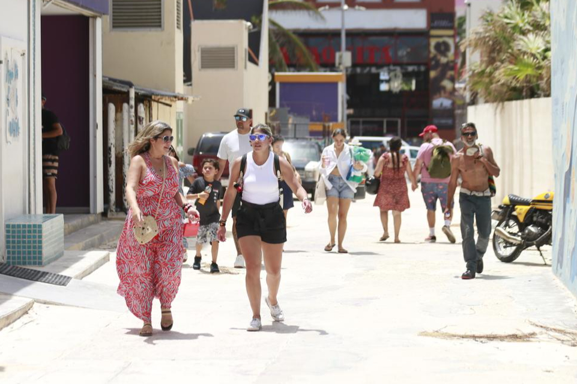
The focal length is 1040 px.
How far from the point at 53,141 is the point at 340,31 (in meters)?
60.3

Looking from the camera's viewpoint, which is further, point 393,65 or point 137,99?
point 393,65

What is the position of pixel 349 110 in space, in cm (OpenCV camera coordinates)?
(371, -498, 6375)

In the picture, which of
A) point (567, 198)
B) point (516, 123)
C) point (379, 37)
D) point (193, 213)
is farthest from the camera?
point (379, 37)

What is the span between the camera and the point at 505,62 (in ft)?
71.5

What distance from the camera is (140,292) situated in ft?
28.0

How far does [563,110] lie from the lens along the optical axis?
1123cm

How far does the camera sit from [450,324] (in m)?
8.83

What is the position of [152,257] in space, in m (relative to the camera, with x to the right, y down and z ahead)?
(-1.13, 0.55, 8.64)

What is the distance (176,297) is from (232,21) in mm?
27834

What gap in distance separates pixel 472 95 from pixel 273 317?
55.5 ft

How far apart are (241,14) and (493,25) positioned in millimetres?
24570

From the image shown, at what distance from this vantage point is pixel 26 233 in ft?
36.6

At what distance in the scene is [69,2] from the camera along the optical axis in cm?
1410

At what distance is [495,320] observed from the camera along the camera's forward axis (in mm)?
9039

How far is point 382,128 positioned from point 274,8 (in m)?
24.7

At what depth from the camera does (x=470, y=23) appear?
41.4 m

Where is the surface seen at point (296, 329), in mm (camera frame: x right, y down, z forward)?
(65, 1154, 8727)

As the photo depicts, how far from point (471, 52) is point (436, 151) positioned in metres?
8.13

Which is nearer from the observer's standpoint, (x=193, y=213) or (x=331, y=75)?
(x=193, y=213)

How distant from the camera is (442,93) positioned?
72812 millimetres

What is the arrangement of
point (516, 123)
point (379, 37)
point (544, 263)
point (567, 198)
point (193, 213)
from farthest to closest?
point (379, 37) → point (516, 123) → point (544, 263) → point (567, 198) → point (193, 213)
